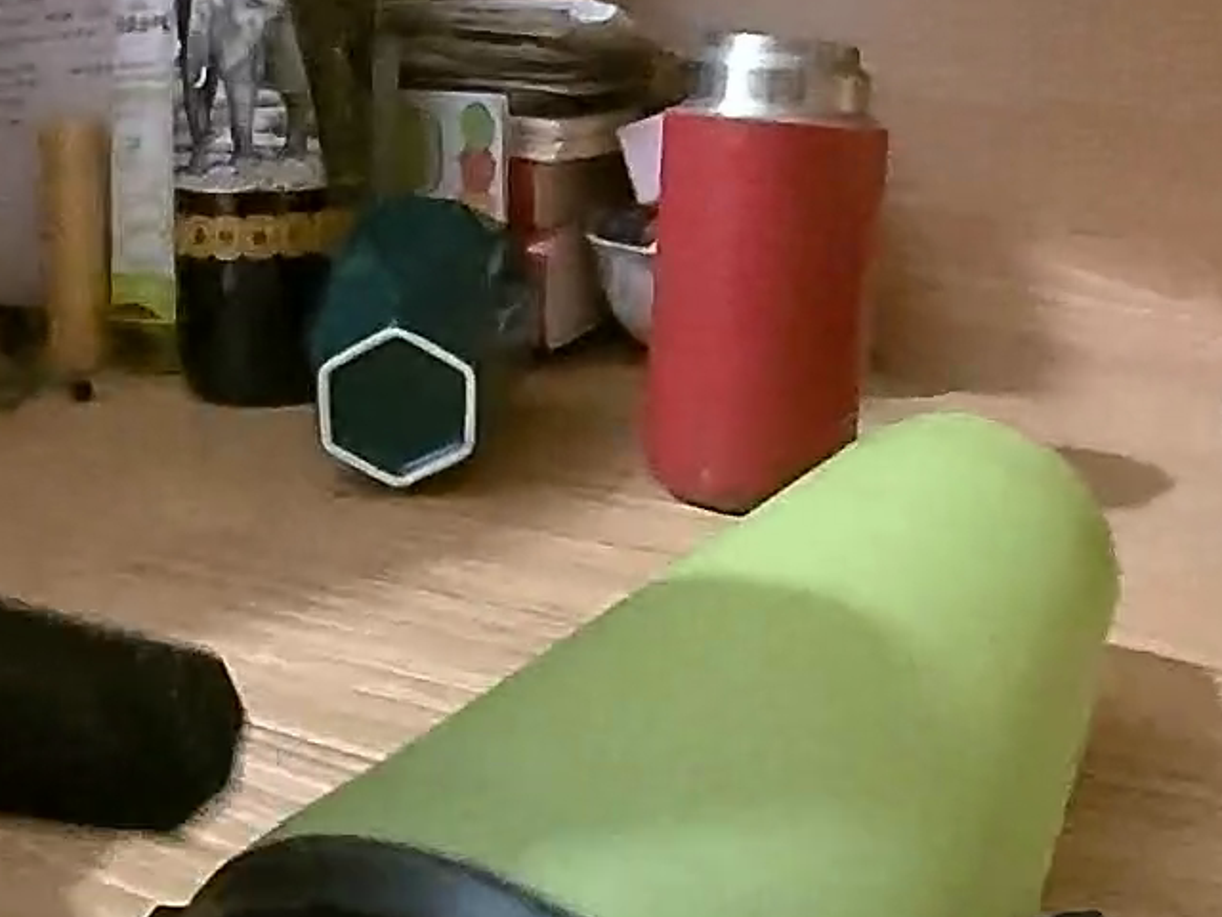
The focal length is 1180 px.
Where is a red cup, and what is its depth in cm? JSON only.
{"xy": [776, 153], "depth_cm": 27.5}
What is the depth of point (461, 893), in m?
0.076
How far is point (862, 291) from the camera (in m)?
0.301
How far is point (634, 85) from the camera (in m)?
0.423
